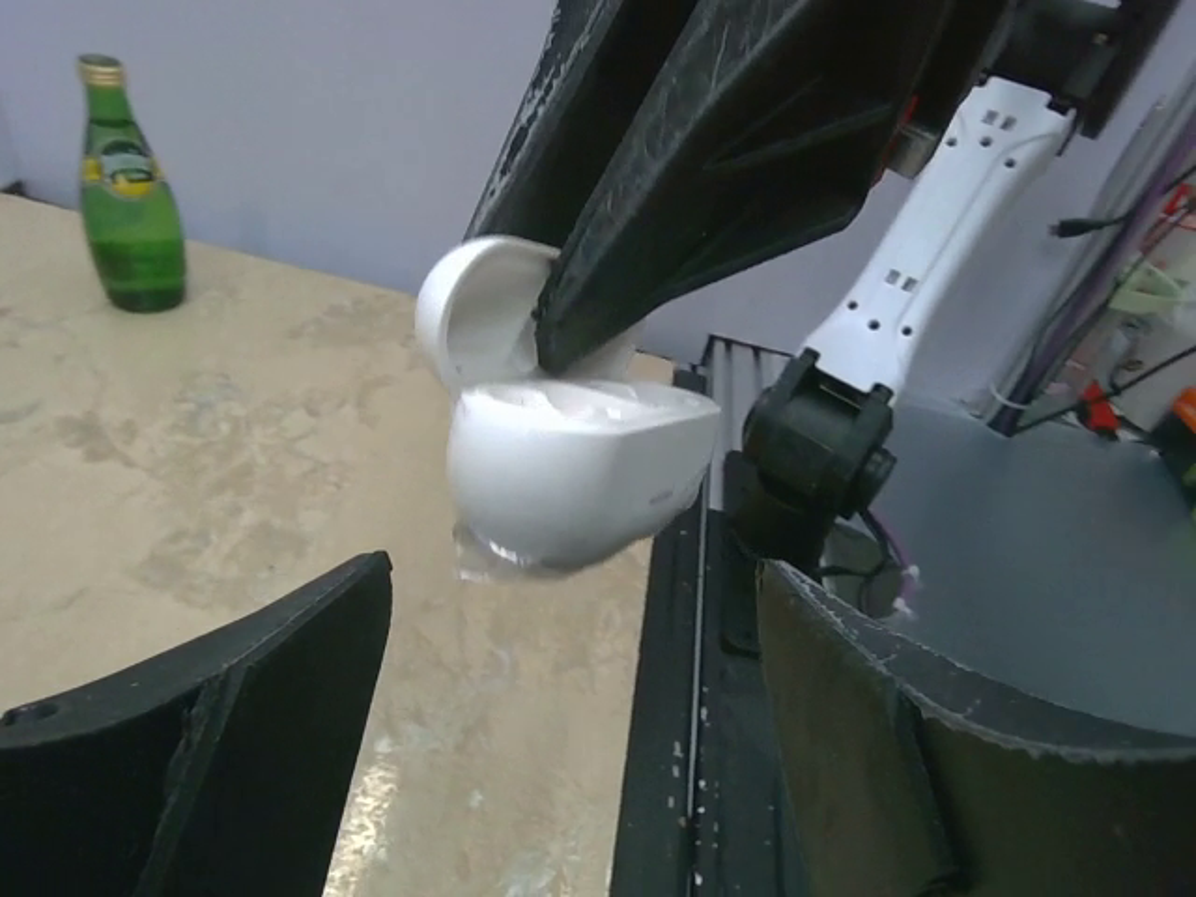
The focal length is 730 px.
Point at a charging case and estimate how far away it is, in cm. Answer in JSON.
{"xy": [574, 466], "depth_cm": 9.4}
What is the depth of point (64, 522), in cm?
42.8
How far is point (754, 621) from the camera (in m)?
0.474
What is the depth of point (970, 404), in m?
0.747
